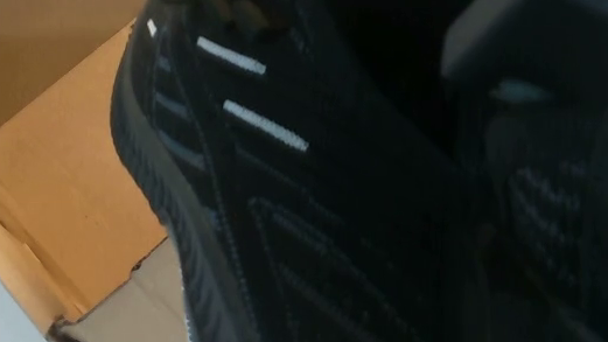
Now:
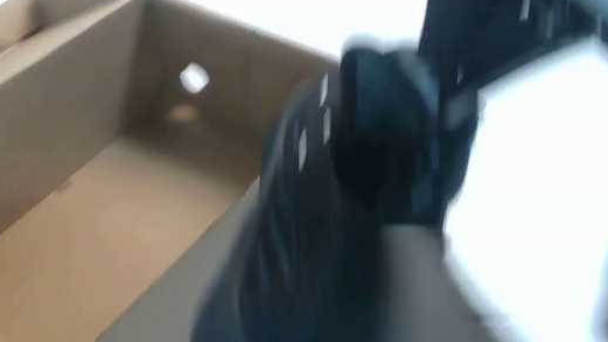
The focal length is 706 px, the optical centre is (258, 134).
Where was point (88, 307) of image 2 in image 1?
hidden
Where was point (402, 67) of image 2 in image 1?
moved
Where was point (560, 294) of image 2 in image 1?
out of view
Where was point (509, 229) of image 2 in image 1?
out of view
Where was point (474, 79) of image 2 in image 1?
moved
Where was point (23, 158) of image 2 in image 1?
out of view
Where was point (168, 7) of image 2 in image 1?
out of view
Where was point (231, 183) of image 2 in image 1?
hidden
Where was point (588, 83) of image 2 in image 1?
out of view
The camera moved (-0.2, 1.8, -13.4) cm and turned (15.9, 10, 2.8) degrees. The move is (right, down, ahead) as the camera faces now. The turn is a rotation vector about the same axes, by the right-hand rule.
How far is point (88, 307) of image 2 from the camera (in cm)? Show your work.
Match in image 1: hidden, so can't triangulate
Estimated depth ≈ 53.0 cm
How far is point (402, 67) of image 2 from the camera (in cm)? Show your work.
Match in image 1: it moved, so can't triangulate
Estimated depth ≈ 28.4 cm
